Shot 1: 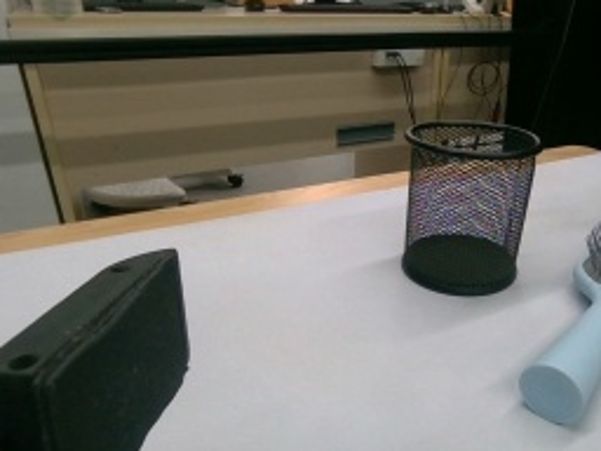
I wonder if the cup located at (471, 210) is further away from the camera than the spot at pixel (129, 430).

yes

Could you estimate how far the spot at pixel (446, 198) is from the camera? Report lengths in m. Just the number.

0.312

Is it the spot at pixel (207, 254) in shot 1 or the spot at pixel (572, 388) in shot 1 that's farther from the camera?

spot at pixel (207, 254) in shot 1

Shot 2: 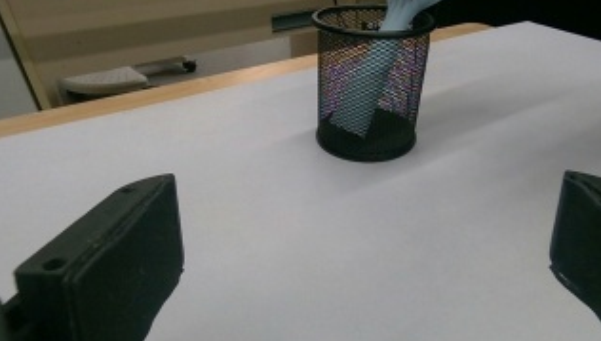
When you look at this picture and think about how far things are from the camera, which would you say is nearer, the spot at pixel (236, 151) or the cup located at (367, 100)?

cup located at (367, 100)

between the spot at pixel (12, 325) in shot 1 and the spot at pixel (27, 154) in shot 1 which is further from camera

spot at pixel (27, 154) in shot 1

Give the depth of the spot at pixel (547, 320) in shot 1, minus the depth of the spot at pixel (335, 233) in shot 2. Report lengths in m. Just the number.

0.046

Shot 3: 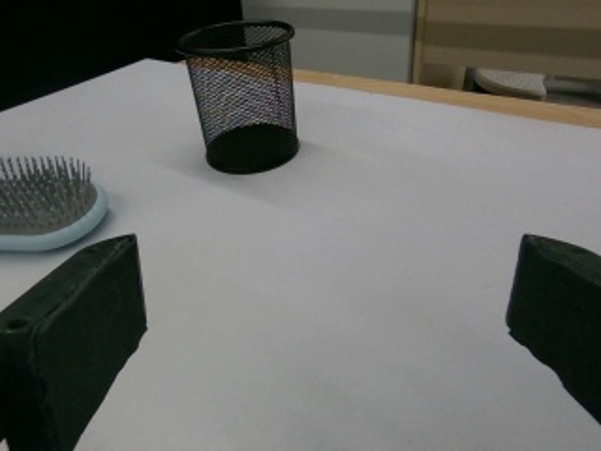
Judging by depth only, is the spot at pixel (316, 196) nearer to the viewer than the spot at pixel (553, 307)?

no

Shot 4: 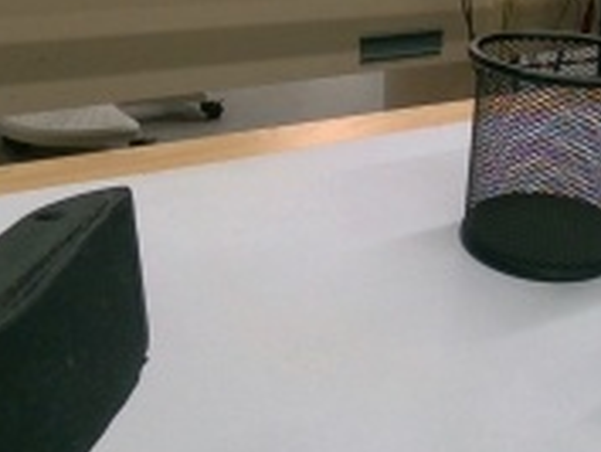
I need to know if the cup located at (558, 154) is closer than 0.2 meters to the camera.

no

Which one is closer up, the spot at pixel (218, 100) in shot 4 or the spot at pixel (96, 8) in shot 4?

spot at pixel (96, 8) in shot 4

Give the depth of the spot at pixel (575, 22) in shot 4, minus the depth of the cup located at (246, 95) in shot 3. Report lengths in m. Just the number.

1.409

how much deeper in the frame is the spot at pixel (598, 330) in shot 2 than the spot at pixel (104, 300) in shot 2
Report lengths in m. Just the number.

0.120

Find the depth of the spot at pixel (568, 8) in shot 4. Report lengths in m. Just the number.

1.679

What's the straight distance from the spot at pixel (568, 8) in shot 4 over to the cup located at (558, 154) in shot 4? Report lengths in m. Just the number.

1.553

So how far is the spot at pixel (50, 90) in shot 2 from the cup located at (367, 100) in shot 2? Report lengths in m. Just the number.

1.314

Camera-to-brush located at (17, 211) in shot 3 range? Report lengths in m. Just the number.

0.268

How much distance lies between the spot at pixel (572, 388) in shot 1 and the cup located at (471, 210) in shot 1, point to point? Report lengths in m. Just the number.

0.127

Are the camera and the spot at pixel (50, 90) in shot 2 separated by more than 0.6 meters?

yes

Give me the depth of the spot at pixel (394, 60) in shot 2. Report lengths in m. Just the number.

0.274

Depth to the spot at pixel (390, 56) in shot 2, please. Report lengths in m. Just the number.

0.272

